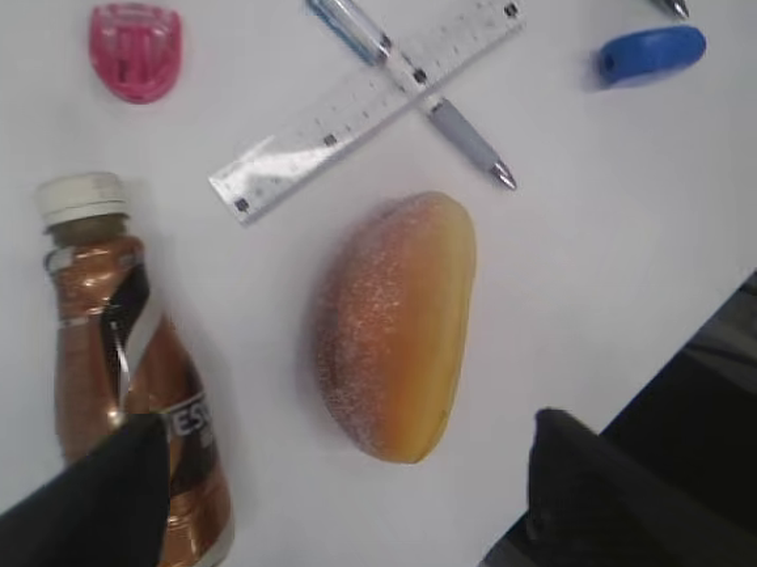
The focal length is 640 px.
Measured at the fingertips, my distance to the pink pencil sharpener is 22.2 cm.
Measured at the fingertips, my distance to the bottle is 14.6 cm.
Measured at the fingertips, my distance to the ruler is 20.9 cm.
